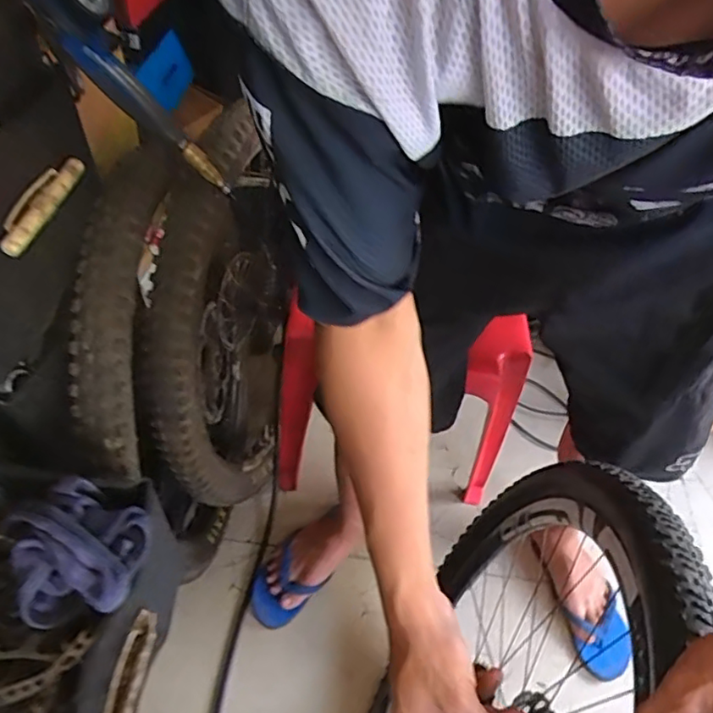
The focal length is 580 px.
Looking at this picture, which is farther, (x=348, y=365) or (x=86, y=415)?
(x=86, y=415)

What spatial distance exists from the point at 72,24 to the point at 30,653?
0.56 meters

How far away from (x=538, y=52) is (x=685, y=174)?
0.13 m

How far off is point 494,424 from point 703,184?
684 millimetres

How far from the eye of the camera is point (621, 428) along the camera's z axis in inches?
28.09

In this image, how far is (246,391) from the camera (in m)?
1.26

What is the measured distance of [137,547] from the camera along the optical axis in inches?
19.90

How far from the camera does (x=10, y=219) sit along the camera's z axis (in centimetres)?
54.1

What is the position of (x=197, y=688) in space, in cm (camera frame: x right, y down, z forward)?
(-26.6, 55.6, 97.7)

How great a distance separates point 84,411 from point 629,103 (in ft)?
1.93

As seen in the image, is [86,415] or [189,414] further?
[189,414]

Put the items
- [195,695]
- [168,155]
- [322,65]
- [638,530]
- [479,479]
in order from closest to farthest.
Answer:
[322,65], [638,530], [168,155], [195,695], [479,479]

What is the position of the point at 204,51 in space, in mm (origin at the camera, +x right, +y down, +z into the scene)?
(-264, -530, 1013)

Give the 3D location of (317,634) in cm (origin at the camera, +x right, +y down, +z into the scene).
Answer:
(-6.6, 47.8, 100.4)

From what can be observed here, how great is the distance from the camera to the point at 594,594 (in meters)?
1.07

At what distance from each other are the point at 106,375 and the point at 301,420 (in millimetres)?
411

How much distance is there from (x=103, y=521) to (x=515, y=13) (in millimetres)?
499

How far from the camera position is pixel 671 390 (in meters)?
0.66

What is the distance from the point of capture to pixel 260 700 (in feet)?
3.08

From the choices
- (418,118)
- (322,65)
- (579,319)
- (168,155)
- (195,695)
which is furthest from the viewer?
(195,695)

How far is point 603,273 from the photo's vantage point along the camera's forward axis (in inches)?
22.74

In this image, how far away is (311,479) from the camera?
3.692ft

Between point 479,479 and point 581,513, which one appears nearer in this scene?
point 581,513
